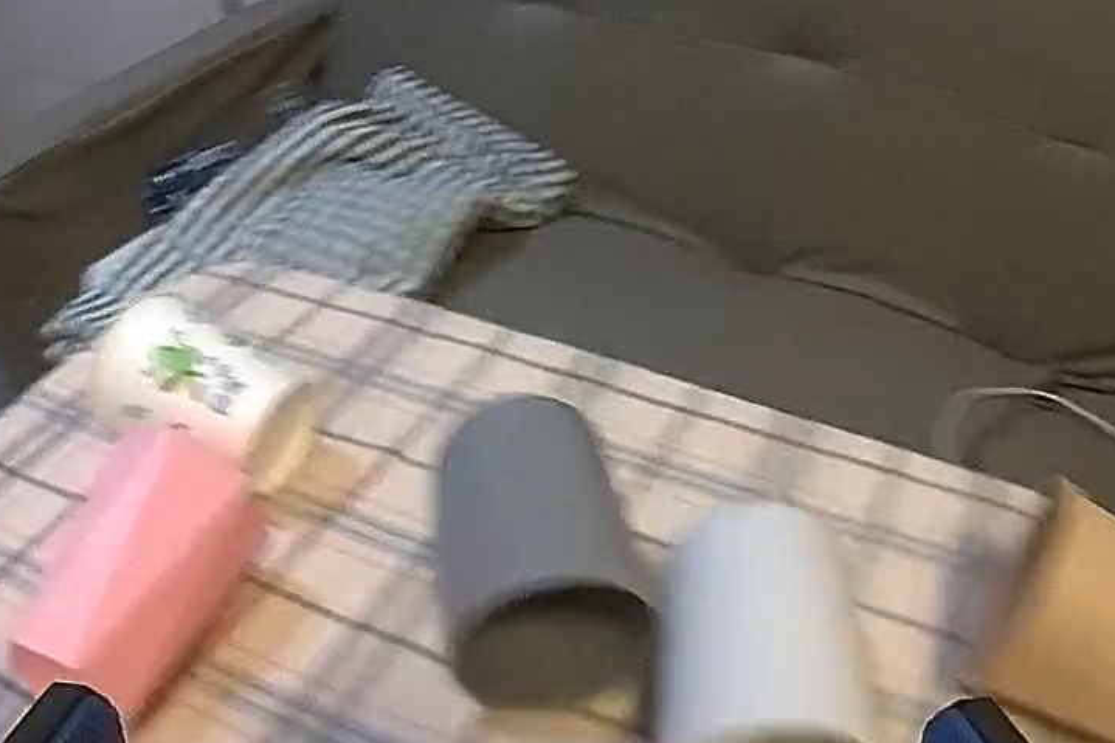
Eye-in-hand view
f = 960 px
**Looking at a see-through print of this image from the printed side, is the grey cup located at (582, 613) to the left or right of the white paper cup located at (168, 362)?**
right

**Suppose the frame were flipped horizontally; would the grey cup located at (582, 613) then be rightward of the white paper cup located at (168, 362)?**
no

